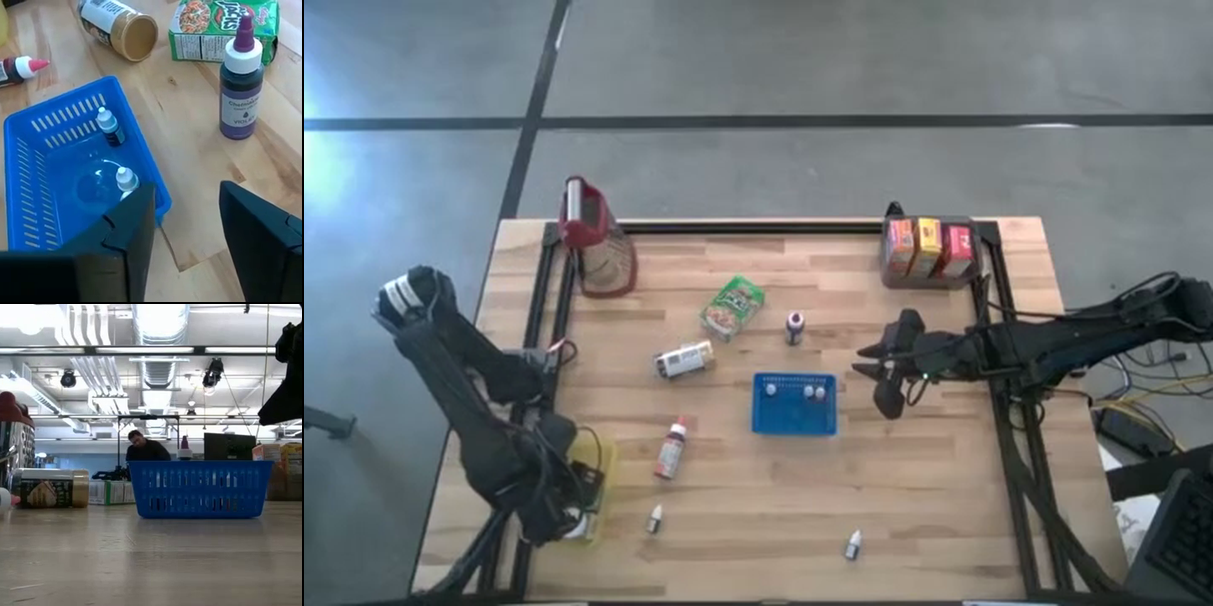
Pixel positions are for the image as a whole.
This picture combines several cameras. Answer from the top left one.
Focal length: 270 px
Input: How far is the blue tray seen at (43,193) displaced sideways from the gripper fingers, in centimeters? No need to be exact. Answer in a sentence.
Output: In the left-right direction, the blue tray seen at (43,193) is displaced from the claw by 12 cm to the left.
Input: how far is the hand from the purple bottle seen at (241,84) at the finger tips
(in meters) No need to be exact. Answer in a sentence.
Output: Measured from the fingertips, the purple bottle seen at (241,84) is 0.13 m away.
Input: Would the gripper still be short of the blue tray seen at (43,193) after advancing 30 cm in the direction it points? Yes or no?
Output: No
